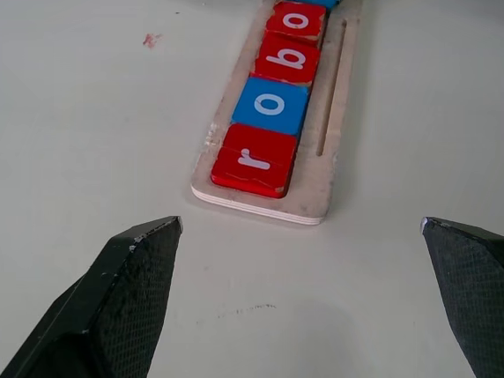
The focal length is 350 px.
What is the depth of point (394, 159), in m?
0.16
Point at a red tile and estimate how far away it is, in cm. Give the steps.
Location: (288, 61)
Edges: (258, 52), (316, 72)
Size in pixels = √((316 − 258)² + (72 − 52)²) = 61 px
Physical size ≈ 3.1 cm
Depth = focal length × physical size ÷ size in pixels = 350 × 3.1 ÷ 61 = 17.8 cm
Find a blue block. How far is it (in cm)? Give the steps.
Location: (270, 105)
Edges: (240, 97), (304, 112)
Size in pixels = √((304 − 240)² + (112 − 97)²) = 66 px
Physical size ≈ 3.0 cm
Depth = focal length × physical size ÷ size in pixels = 350 × 3.0 ÷ 66 = 15.9 cm
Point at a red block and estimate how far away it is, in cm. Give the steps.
Location: (300, 21)
Edges: (274, 13), (324, 28)
Size in pixels = √((324 − 274)² + (28 − 13)²) = 52 px
Physical size ≈ 2.9 cm
Depth = focal length × physical size ÷ size in pixels = 350 × 2.9 ÷ 52 = 19.5 cm
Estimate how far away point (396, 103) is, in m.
0.17
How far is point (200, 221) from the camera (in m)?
0.14
